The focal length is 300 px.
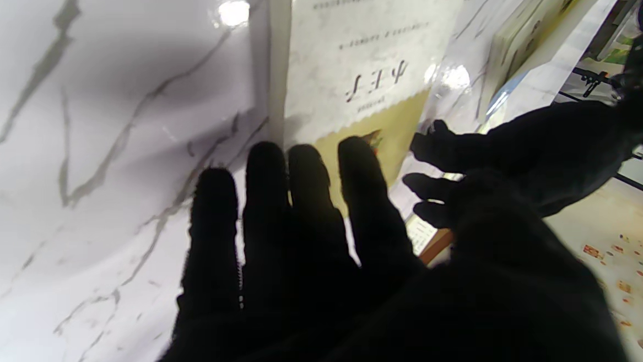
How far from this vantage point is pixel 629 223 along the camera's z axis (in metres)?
0.752

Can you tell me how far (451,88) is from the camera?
25.4cm

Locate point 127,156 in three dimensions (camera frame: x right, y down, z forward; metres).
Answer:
(-0.070, -0.009, 0.105)

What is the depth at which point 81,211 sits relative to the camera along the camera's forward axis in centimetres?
10.4

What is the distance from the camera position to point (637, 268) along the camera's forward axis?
649 millimetres

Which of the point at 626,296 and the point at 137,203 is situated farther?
the point at 626,296

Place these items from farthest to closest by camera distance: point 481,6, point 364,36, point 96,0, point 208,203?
point 481,6 > point 364,36 > point 208,203 > point 96,0

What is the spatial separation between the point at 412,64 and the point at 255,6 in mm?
115

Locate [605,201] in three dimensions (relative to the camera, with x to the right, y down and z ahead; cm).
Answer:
(75.5, 5.5, 81.2)

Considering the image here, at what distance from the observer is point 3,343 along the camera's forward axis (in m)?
0.111

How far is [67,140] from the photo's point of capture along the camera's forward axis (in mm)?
89

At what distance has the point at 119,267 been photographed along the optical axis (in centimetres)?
13.0

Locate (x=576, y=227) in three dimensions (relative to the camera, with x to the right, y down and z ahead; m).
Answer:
(0.618, 0.114, 0.743)

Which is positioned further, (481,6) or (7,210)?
(481,6)

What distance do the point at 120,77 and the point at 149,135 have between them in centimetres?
2.3

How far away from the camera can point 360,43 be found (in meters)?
0.144

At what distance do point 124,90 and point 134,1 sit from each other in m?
0.026

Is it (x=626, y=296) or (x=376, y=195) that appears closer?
(x=376, y=195)

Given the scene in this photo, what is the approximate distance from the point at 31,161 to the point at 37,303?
0.212 ft

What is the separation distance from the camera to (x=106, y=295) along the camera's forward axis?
0.437 feet

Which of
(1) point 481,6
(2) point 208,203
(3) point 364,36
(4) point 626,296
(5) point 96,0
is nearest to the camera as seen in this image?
(5) point 96,0

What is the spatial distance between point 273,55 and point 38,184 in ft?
0.304

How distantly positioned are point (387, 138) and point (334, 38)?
0.339 ft
